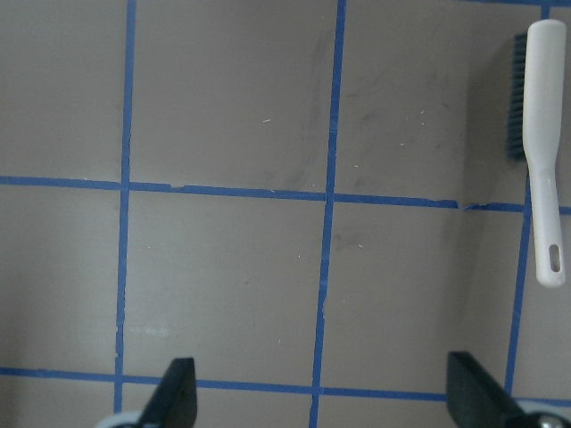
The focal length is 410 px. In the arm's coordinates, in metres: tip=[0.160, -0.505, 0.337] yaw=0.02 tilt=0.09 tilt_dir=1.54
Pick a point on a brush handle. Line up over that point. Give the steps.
Brush handle: pixel (546, 35)
Where the gripper would land: (298, 259)
Gap right in the picture ≈ 0.260 m
Gap up in the picture ≈ 0.236 m
Picture right, in the arm's axes = (cos(yaw), sin(yaw)) = (cos(0.02), sin(0.02)) = (1.000, 0.020)
Picture up, in the arm's axes = (-sin(yaw), cos(yaw)) = (-0.020, 1.000)
Move = gap right * picture right + gap up * picture up = 0.260 * (1.000, 0.020) + 0.236 * (-0.020, 1.000) = (0.255, 0.241) m
Target = tip + move = (0.160, -0.505) + (0.255, 0.241) = (0.415, -0.264) m
Length of the move = sqrt(0.255^2 + 0.241^2) = 0.351 m
Already lined up (within 0.02 m)? 0.351 >= 0.02, so no
